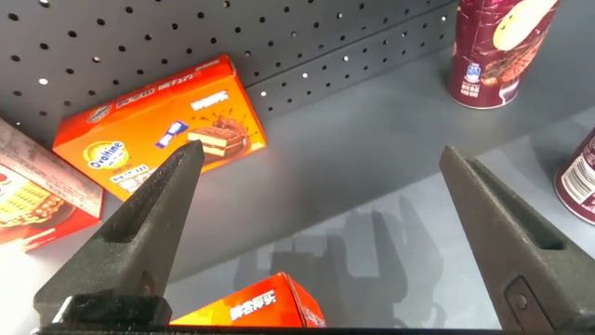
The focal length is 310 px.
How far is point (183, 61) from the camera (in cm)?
28.1
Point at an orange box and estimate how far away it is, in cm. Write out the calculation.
Location: (116, 140)
Edge pixels: (78, 168), (247, 99)
Size in the image = √((247 − 78)² + (168 − 99)²) = 183 px
Real size ≈ 16.7 cm
Distance = focal length × real size / size in the image = 310 × 16.7 / 183 = 28.3 cm
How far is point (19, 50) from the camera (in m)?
0.229
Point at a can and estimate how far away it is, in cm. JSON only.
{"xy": [503, 26], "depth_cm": 24.3}
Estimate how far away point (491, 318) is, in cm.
19.8
